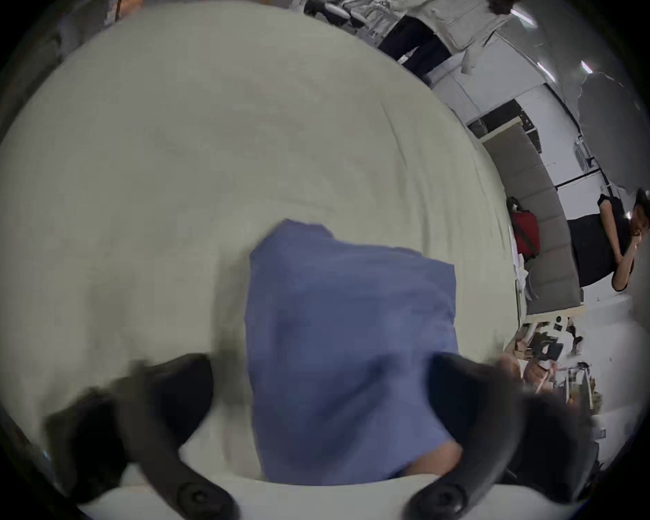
Question: i need the depth for the spot at (167, 164)
In cm, please.
Answer: about 12.2 cm

Question: How far back from the lens is the spot at (422, 199), in cm?
Answer: about 27.1 cm

Question: Give the depth of the spot at (299, 145) relative to the camera. In cm, please.
Answer: about 18.7 cm

Question: Measure how far the spot at (167, 164) and the spot at (299, 145) are from each other. In cm, please.
Answer: about 13.2 cm

